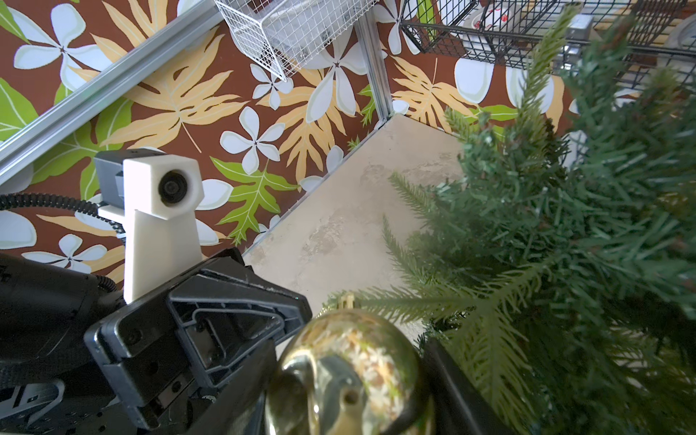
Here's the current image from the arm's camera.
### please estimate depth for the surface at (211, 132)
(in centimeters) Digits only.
50.7

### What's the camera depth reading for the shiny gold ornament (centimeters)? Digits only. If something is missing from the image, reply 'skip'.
7.1

